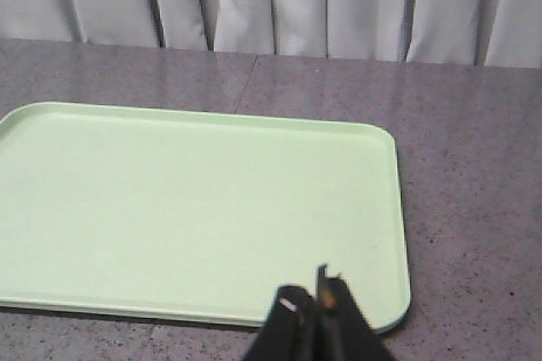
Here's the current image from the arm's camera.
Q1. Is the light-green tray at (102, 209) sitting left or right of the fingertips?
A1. Left.

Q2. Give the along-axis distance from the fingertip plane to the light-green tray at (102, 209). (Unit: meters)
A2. 0.319 m.

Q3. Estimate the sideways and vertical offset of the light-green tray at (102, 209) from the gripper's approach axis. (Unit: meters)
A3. 0.164 m to the left and 0.119 m down.

